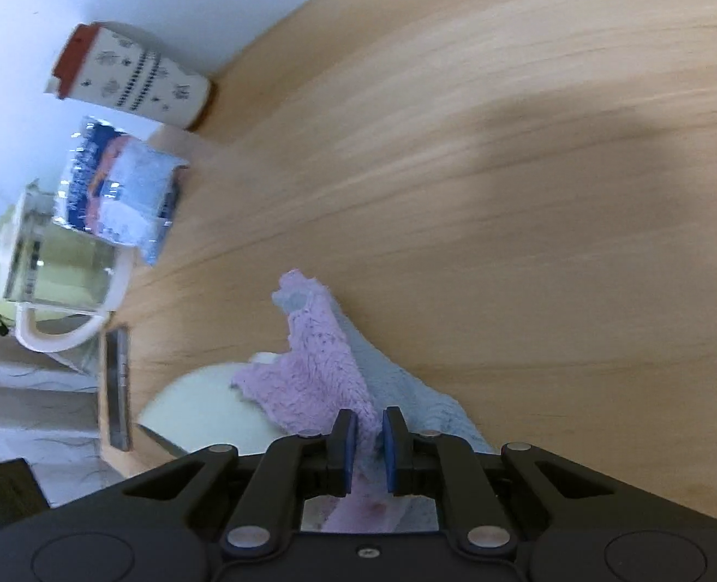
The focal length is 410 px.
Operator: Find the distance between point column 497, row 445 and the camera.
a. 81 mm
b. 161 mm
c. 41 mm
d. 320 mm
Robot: b
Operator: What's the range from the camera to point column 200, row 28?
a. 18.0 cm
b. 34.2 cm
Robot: b
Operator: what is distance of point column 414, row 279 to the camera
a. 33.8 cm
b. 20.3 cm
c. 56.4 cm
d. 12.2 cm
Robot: b
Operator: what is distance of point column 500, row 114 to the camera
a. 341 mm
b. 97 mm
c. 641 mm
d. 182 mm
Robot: d
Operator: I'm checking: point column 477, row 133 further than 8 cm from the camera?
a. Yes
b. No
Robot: a
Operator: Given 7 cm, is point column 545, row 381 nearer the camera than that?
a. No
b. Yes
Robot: a
